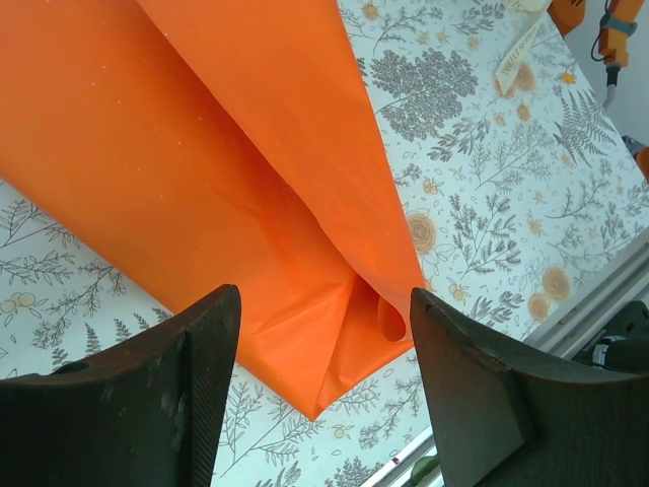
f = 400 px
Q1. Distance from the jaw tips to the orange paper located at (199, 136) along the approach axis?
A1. ~165 mm

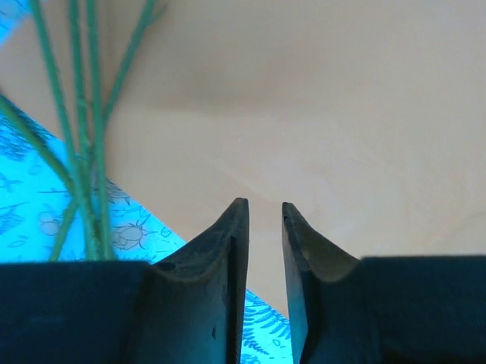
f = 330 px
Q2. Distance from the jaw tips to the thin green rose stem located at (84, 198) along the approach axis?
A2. ~23 mm

